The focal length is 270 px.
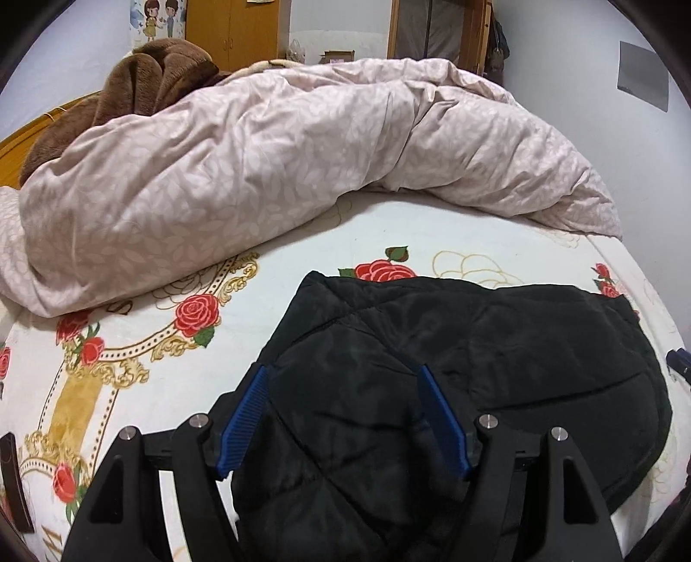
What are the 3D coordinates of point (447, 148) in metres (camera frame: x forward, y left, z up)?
(0.405, -0.192, 0.270)

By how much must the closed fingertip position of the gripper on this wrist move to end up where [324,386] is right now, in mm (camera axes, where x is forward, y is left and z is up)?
(22, 11, -19)

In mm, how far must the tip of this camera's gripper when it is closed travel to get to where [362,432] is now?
43

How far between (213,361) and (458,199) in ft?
1.699

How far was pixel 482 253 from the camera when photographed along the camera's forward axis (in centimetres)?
39.3

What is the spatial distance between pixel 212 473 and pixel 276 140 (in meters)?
0.345

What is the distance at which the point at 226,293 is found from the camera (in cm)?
31.3

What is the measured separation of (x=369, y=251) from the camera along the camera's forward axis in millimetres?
376

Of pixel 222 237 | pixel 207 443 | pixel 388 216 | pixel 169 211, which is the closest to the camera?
pixel 207 443

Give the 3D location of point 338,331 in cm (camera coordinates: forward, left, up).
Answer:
(17.9, 0.3, -2.3)

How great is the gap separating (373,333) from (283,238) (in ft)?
0.864

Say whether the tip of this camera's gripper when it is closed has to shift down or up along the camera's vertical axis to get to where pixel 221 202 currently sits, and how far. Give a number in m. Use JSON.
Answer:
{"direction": "up", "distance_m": 0.144}

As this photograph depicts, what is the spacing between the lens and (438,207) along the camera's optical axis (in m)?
0.487

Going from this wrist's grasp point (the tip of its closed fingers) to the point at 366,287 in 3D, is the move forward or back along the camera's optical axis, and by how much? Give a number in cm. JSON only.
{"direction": "forward", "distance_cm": 7.2}

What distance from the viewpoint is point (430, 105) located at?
0.387m

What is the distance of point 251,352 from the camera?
10.26 inches

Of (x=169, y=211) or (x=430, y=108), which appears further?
(x=430, y=108)

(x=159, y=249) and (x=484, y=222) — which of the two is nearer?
(x=159, y=249)

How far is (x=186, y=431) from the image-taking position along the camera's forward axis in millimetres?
66

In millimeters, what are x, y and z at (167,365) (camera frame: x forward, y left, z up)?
(239, 192, -75)

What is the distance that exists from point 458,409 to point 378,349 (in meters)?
0.091

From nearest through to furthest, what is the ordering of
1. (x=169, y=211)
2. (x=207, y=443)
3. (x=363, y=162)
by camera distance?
(x=207, y=443)
(x=169, y=211)
(x=363, y=162)

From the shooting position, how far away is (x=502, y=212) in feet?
1.572

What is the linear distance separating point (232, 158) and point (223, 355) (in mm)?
230

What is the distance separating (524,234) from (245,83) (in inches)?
23.62

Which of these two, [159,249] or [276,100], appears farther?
[276,100]

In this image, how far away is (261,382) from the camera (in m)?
0.105
